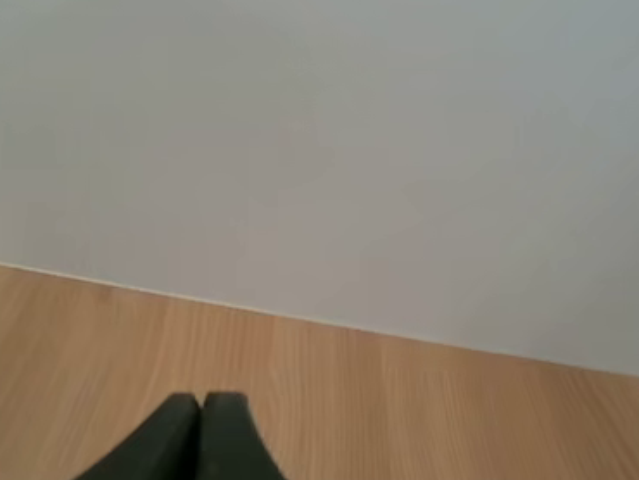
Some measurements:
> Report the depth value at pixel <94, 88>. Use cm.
42.1 cm
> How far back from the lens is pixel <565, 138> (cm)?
44.0 cm
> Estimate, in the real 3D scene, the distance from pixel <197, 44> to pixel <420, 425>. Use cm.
28.8 cm
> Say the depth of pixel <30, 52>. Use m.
0.407 m
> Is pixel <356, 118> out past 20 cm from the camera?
Yes
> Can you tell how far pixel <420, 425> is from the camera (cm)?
45.5 cm
